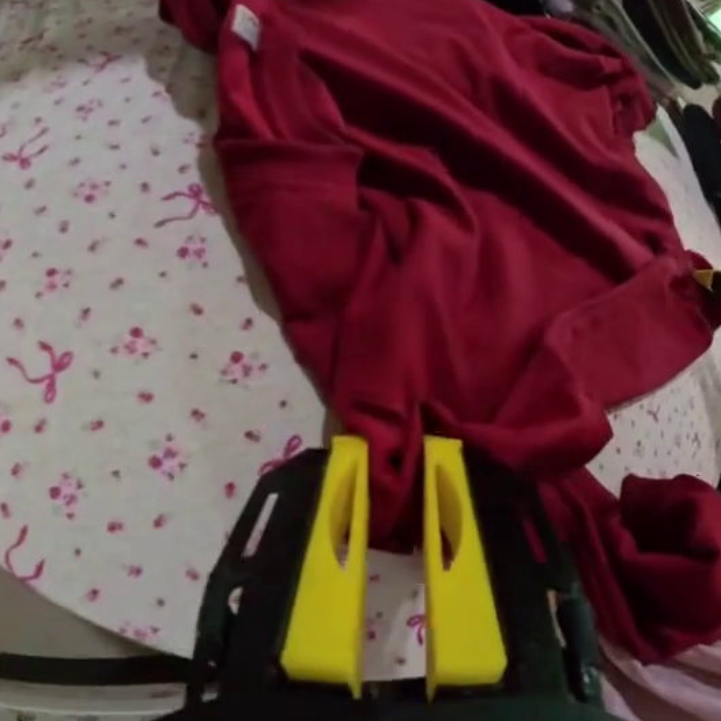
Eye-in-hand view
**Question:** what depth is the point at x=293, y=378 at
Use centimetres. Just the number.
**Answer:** 16

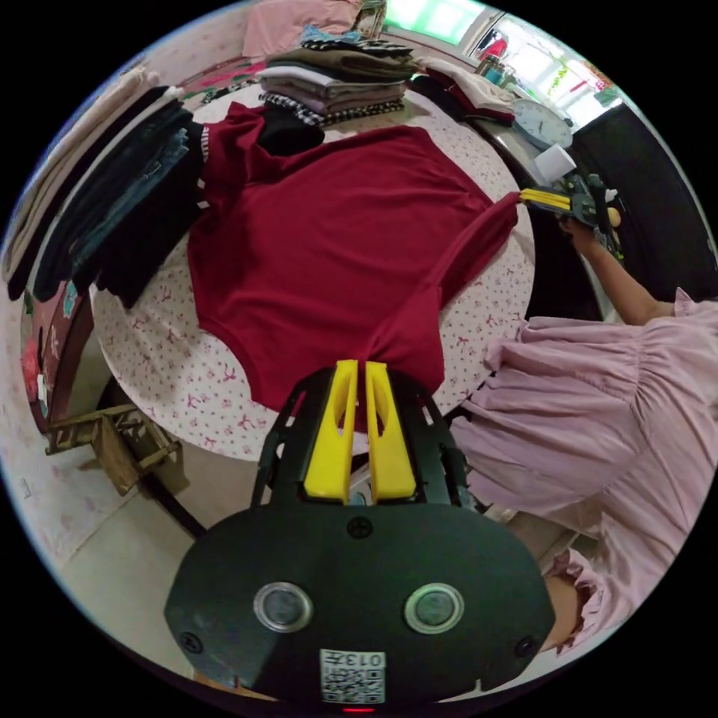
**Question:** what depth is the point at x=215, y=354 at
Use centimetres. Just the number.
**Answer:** 28

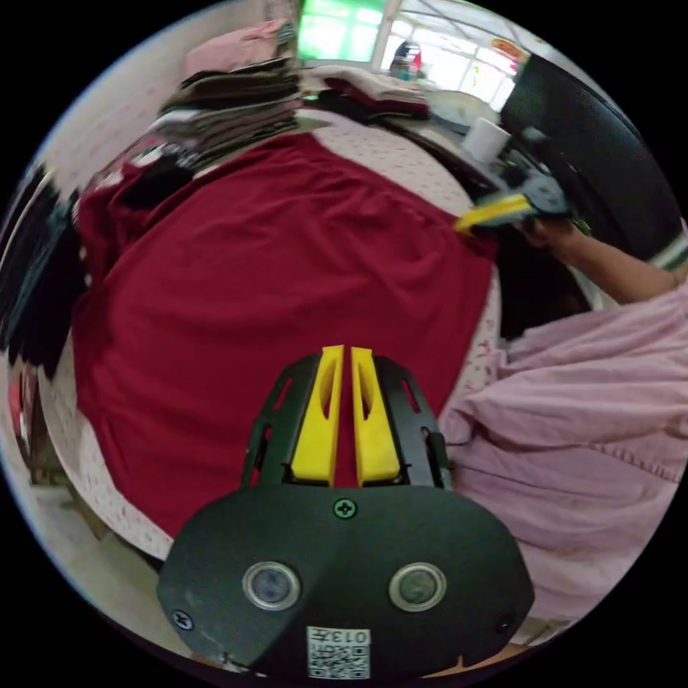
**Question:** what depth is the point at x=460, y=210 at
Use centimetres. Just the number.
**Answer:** 28

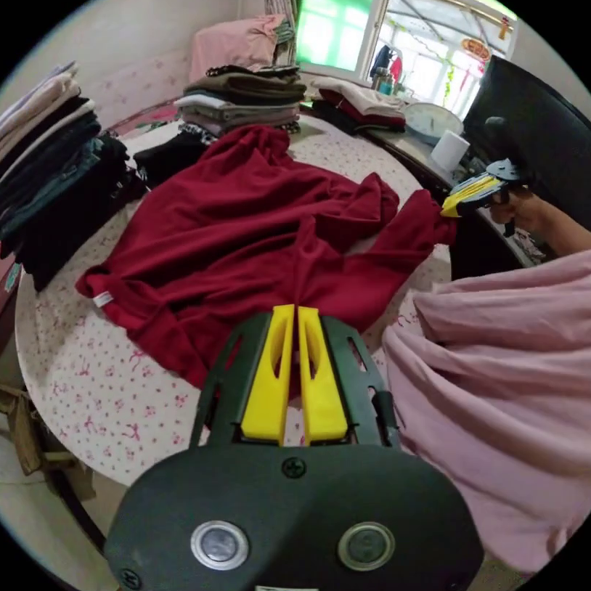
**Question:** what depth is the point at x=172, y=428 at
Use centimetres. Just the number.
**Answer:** 17

